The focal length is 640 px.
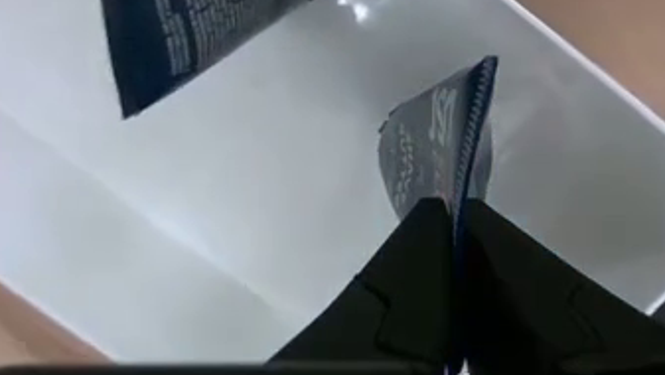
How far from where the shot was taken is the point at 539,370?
6.5cm

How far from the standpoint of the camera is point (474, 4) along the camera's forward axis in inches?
7.26

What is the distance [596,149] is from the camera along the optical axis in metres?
0.19

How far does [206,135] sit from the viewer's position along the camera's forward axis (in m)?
0.22

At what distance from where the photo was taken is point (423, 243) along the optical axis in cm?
8.7

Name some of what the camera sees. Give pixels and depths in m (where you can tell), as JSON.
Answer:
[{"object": "dark blue tube", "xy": [441, 139]}, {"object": "white tray", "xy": [602, 149], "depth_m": 0.189}]

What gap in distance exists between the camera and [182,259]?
231 mm

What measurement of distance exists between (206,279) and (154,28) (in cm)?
13.6

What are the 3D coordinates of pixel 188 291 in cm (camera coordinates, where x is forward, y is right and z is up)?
(22.5, -4.7, -3.4)

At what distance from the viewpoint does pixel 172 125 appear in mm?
219

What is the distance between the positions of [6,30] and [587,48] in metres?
0.19

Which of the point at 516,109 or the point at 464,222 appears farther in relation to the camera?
the point at 516,109

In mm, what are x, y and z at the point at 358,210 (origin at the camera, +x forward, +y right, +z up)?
(217, 9, -7)

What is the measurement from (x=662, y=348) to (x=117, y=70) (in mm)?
83

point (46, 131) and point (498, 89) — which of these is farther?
point (46, 131)

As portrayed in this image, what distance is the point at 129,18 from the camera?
101mm

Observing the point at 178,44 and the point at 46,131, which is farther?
the point at 46,131

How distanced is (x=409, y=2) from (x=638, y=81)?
0.243ft
